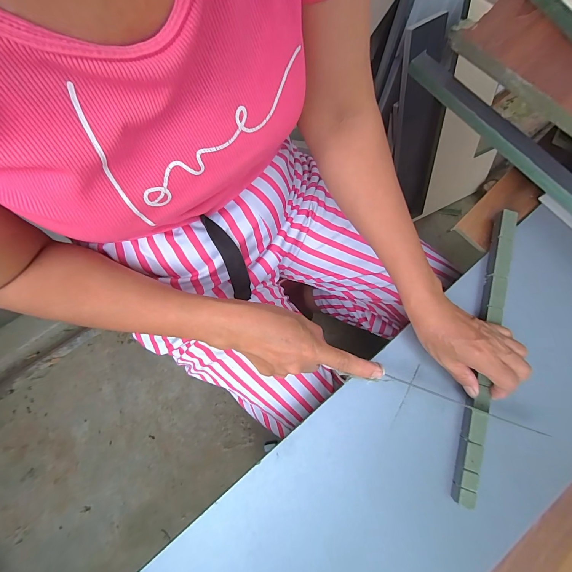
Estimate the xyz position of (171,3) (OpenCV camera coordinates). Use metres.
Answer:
(-0.055, -0.135, 0.139)

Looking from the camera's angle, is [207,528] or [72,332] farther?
[72,332]

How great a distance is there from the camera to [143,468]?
846 mm

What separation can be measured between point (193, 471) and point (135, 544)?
0.739 feet

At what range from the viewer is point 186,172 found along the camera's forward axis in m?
0.194

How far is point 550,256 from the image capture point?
42.3cm

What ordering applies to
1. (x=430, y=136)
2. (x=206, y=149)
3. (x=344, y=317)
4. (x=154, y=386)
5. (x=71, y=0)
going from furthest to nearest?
(x=154, y=386) → (x=430, y=136) → (x=344, y=317) → (x=206, y=149) → (x=71, y=0)

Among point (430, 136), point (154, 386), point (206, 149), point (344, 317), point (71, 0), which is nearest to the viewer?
point (71, 0)

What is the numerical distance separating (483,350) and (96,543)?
1.090 meters

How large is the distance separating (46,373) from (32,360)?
5.9 cm

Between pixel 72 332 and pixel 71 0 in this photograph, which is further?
pixel 72 332

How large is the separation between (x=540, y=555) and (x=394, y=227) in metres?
0.388

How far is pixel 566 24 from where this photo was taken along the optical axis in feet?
1.051

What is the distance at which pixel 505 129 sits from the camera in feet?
1.173

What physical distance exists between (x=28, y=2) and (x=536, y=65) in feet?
1.484

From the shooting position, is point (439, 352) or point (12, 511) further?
point (12, 511)

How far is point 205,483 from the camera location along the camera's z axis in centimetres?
83.6

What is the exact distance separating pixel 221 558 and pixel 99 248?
1.165 feet

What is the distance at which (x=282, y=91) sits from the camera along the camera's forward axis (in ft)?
0.658

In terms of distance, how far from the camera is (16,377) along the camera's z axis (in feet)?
2.911

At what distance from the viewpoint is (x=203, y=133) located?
18.7cm

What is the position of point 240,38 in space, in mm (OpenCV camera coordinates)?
(-25, -139, 164)

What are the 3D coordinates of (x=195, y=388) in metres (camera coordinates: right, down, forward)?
(-0.273, 0.310, 0.882)
